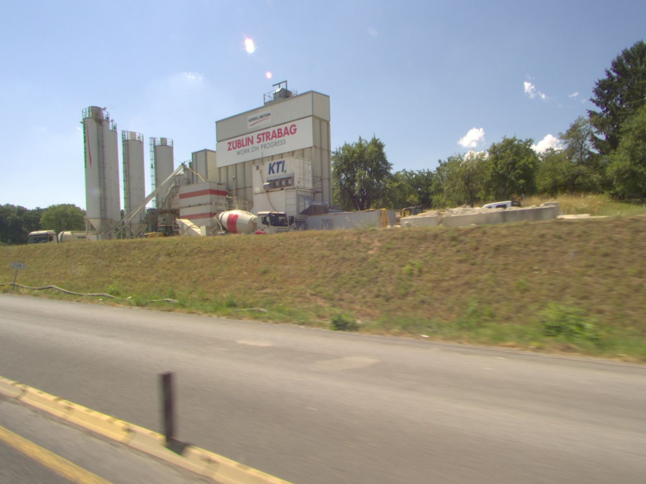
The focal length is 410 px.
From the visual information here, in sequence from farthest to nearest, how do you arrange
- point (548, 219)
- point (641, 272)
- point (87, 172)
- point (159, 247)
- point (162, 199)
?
point (162, 199), point (87, 172), point (159, 247), point (548, 219), point (641, 272)

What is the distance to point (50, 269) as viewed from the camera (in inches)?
1006

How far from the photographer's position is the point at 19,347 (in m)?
7.09

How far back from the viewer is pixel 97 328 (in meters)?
8.94

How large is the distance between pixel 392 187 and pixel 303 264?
35016mm

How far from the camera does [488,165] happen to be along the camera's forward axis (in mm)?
46901

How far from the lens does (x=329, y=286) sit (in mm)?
13585

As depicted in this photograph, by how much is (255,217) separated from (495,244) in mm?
28246

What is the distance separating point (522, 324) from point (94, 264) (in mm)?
22253

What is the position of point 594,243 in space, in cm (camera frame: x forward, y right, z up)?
(1086, 751, -3)

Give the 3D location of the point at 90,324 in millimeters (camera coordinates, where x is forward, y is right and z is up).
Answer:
(9400, -5159, -1781)

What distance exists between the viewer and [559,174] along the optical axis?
49837mm

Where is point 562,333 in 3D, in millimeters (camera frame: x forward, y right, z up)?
(8204, 5011, -1848)

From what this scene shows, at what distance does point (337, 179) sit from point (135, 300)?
42137 millimetres

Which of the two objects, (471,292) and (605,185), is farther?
(605,185)

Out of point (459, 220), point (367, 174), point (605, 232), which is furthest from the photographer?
point (367, 174)

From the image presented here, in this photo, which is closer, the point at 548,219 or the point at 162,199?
the point at 548,219

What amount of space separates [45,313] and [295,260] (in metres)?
7.86

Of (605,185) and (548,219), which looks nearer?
(548,219)

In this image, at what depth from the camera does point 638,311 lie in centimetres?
849

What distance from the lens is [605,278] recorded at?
9.73 m

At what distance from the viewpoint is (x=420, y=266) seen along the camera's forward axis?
12.8 metres

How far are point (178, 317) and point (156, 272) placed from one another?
32.6 feet
